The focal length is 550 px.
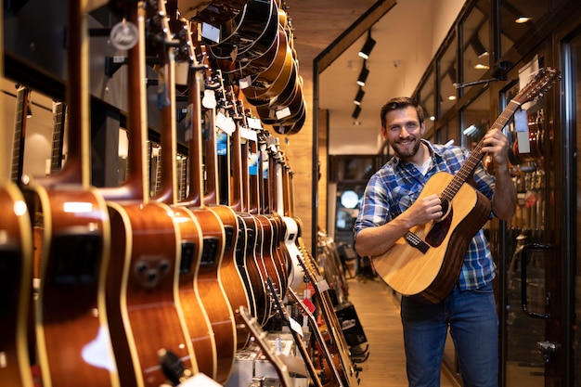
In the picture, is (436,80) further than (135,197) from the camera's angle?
Yes

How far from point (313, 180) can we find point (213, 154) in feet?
8.73

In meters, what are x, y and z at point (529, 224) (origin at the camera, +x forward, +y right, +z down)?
(2.90, 1.26, 0.16)

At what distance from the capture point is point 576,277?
7.68ft

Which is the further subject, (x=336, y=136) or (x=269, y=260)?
(x=336, y=136)

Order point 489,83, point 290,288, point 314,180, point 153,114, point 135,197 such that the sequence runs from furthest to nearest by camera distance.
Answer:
1. point 314,180
2. point 489,83
3. point 290,288
4. point 153,114
5. point 135,197

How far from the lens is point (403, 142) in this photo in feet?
7.57

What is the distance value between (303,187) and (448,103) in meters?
1.58

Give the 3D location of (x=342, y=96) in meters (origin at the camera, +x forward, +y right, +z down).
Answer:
(10.55, 0.99, -1.87)

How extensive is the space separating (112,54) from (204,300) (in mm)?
777

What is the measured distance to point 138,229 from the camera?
967mm

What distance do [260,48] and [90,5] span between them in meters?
1.15

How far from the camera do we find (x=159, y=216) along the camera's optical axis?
3.38 ft

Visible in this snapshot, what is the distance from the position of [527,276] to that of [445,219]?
1161mm

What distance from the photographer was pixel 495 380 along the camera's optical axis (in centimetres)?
216

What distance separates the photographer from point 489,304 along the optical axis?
2.18m

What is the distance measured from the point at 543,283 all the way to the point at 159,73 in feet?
7.21

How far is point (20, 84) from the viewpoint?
1.40m

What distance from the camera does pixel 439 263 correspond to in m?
2.13

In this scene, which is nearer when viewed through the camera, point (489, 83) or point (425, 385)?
point (425, 385)

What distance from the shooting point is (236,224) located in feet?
4.91

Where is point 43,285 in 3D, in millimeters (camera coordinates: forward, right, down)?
(806, -362, 134)

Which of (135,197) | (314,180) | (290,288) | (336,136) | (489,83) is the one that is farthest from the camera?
(336,136)
